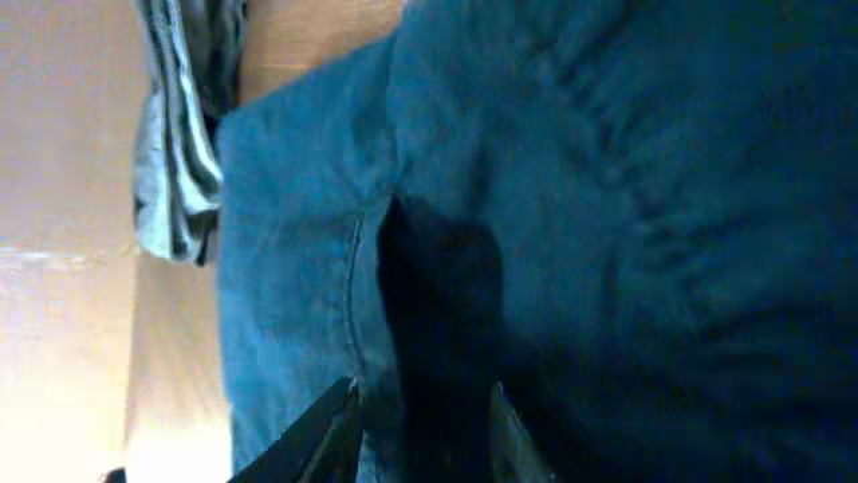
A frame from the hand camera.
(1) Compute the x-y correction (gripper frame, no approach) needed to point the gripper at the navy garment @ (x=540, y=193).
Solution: Right: 2.6 cm and up: 4.0 cm
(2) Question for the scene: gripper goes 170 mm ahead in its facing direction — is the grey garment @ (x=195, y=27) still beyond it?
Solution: Yes
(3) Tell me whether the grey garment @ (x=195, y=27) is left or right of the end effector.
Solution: Left
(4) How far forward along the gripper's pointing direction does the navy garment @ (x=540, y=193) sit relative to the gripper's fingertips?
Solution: 2.0 cm
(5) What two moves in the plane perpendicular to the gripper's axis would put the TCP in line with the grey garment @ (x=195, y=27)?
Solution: Left: 15.4 cm and up: 8.1 cm
